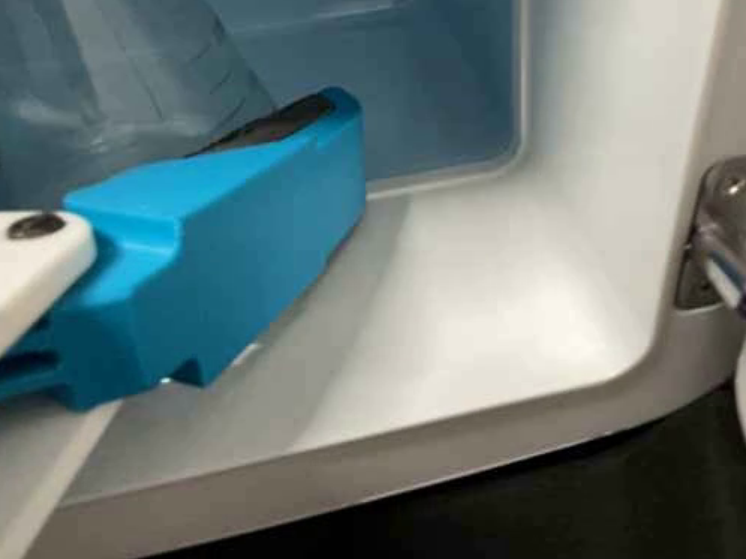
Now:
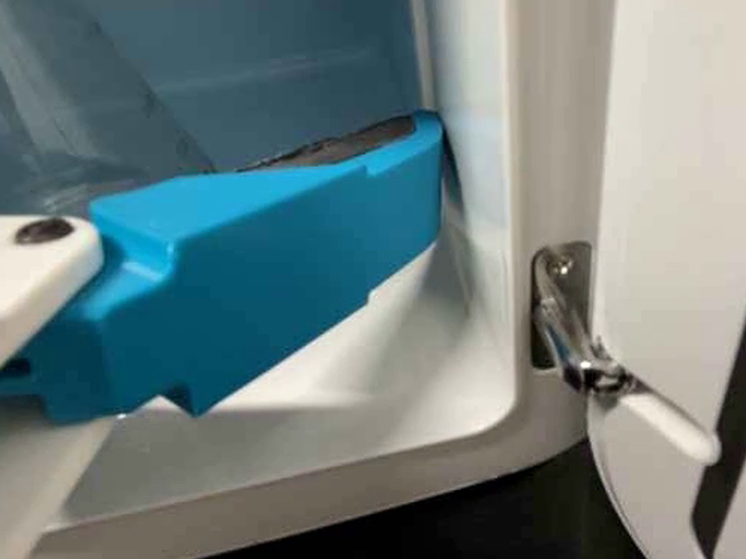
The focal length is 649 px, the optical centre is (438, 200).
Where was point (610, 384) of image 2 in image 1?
out of view
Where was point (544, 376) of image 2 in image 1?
[687, 317]
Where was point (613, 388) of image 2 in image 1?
out of view
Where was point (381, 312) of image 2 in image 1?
[478, 243]
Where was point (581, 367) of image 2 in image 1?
out of view
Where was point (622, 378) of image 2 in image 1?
out of view
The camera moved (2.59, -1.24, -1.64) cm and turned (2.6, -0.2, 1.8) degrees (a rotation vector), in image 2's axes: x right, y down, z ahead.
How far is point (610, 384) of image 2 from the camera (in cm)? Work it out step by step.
Match in image 1: out of view, so can't triangulate
Depth ≈ 11.9 cm
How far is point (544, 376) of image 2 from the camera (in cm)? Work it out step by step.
Match in image 1: (687, 317)
Lens distortion: small
Without the rotation = (687, 317) rotated by (-2.6, 0.2, -1.8) degrees = (696, 340)
Parallax in x = 696 − 544 = 152 px
Pixels from centre = 696 − 438 = 258 px
Depth = (focal length × move right − pixels from centre × move ahead) / parallax = (649 × 2.59 − 258 × (-1.64)) / 152 = (1680.91 − (-423.12)) / 152 = 2104.03 / 152 = 13.8 cm
